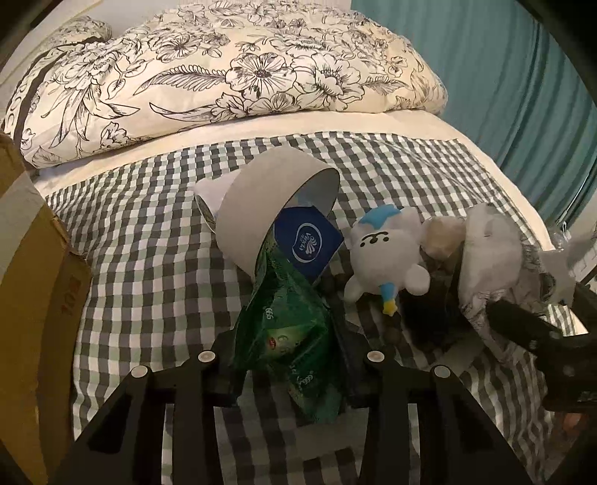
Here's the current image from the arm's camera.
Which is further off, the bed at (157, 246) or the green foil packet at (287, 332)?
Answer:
the bed
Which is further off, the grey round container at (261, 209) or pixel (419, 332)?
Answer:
pixel (419, 332)
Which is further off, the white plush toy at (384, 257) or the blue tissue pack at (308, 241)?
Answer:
the blue tissue pack
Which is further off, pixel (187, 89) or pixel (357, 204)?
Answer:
pixel (187, 89)
